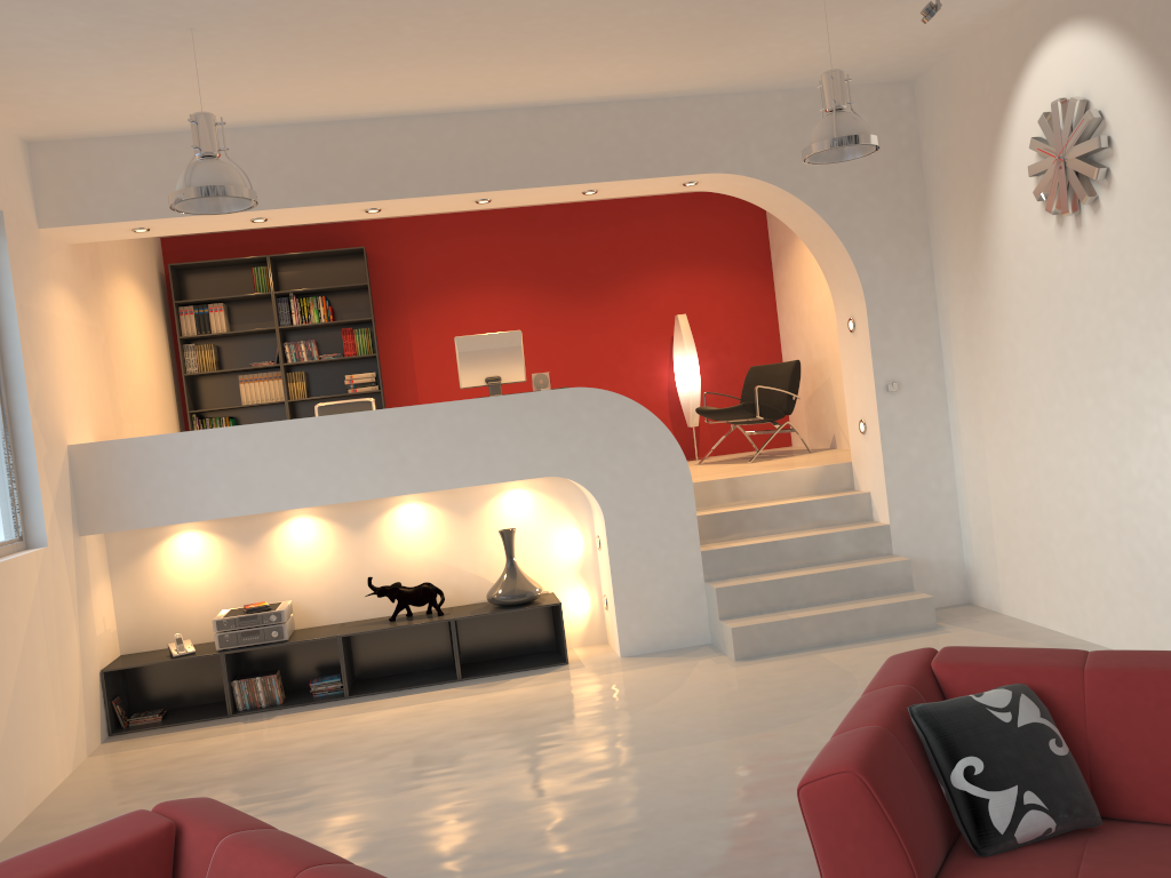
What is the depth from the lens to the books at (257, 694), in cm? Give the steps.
Edge pixels: (255, 677), (258, 708)
Physical size across the line of sight ≈ 19.4 cm
Apparent size = √((258 − 255)² + (708 − 677)²) = 31 px
Focal length ≈ 1010 px
Depth = focal length × physical size / apparent size = 1010 × 19.4 / 31 = 632.1 cm
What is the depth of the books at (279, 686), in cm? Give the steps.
Edge pixels: (276, 670), (282, 704)
Physical size across the line of sight ≈ 21.4 cm
Apparent size = √((282 − 276)² + (704 − 670)²) = 35 px
Depth = focal length × physical size / apparent size = 1010 × 21.4 / 35 = 617.5 cm
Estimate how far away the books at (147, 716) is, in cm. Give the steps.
Edge pixels: (128, 720), (164, 714)
Physical size across the line of sight ≈ 22.4 cm
Apparent size = √((164 − 128)² + (720 − 714)²) = 36 px
Depth = focal length × physical size / apparent size = 1010 × 22.4 / 36 = 628.4 cm
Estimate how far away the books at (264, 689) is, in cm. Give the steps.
Edge pixels: (260, 676), (268, 706)
Physical size across the line of sight ≈ 19.0 cm
Apparent size = √((268 − 260)² + (706 − 676)²) = 31 px
Depth = focal length × physical size / apparent size = 1010 × 19.0 / 31 = 619.0 cm
